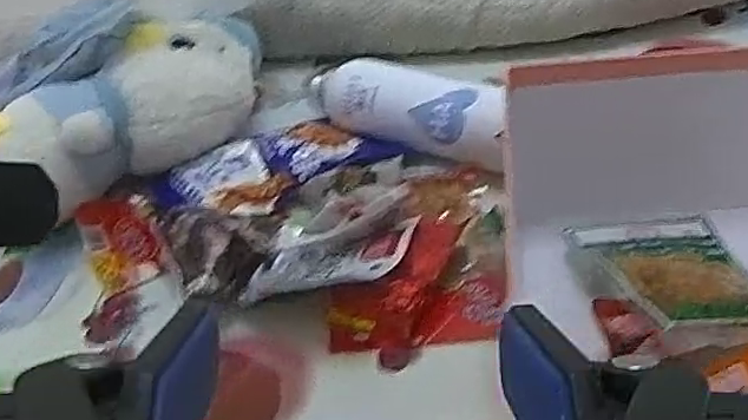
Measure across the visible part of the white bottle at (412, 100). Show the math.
Real span: about 5.6 cm
Opposite edges: (402, 145), (420, 70)
Span in the image = sqrt((420 - 402)^2 + (145 - 70)^2) = 77 px
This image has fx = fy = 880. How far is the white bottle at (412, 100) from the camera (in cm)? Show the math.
Depth = focal length * real span / span in the image = 880 * 5.6 / 77 = 64.0 cm
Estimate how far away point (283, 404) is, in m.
0.460
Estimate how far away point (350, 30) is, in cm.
75.8
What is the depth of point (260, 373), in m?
0.482
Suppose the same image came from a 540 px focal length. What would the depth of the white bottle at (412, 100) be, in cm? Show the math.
Depth = focal length * real span / span in the image = 540 * 5.6 / 77 = 39.3 cm
